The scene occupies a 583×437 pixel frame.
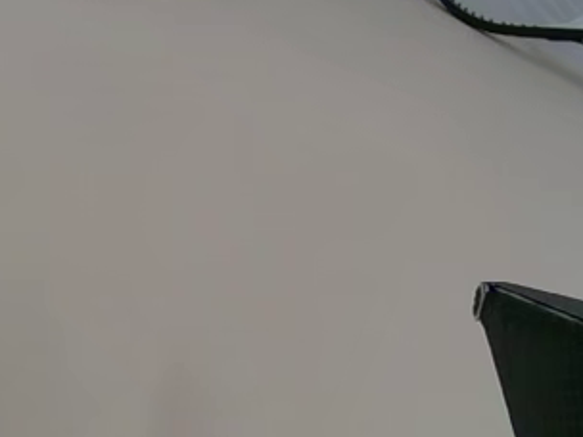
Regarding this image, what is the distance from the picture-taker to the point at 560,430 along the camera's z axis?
0.286ft

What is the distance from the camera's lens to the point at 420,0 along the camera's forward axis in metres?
0.885

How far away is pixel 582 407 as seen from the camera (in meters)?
0.084

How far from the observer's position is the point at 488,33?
0.842 meters

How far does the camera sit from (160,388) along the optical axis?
206 millimetres

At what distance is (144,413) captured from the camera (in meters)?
0.196

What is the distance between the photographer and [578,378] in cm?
8.4

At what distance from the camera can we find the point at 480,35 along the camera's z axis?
0.830m

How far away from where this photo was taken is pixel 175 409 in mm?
201
